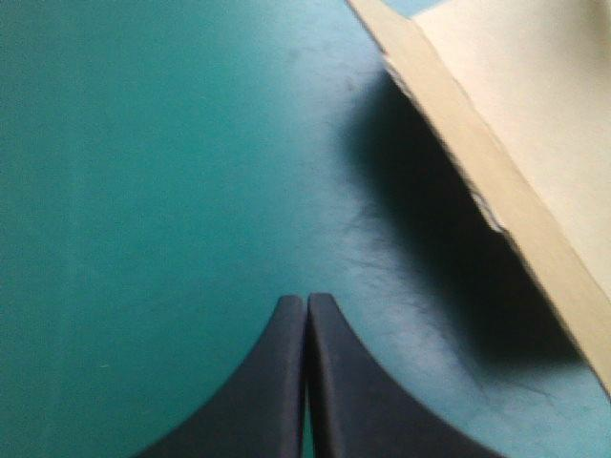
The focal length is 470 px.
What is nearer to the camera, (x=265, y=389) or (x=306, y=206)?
(x=265, y=389)

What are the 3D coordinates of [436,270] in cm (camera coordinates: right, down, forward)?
(5.9, 2.8, 20.6)

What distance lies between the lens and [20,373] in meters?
0.207

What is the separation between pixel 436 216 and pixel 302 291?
0.228 feet

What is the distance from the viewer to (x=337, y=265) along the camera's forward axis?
8.26 inches

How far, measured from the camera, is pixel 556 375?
19.1 cm

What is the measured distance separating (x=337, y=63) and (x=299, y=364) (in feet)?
0.606

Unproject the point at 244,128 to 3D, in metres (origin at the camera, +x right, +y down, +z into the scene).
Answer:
(-0.028, -0.038, 0.233)

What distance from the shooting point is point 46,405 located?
202mm

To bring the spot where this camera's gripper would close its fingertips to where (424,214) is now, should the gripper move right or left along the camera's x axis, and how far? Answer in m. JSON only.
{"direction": "right", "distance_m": 0.054}

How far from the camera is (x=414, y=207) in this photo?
215mm

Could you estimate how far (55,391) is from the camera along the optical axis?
20.3cm

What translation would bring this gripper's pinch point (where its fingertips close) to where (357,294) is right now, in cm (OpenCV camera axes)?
(2.3, 0.7, 8.6)

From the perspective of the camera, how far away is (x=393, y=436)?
0.062 meters

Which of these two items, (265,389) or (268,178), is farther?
(268,178)

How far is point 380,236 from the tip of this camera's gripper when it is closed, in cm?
10.0

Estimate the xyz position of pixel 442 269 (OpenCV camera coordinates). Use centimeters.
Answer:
(6.1, 2.8, 20.6)

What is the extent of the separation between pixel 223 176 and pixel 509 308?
0.139m

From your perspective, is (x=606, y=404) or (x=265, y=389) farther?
(x=606, y=404)

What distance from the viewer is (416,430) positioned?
63 mm

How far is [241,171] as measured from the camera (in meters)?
0.226

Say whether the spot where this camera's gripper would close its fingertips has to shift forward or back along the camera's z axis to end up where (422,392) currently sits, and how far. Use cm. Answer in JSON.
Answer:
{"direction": "forward", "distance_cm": 7.3}

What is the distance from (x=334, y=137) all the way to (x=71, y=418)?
16.8 cm

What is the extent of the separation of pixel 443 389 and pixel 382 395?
0.459 feet

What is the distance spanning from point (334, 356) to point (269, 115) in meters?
0.166
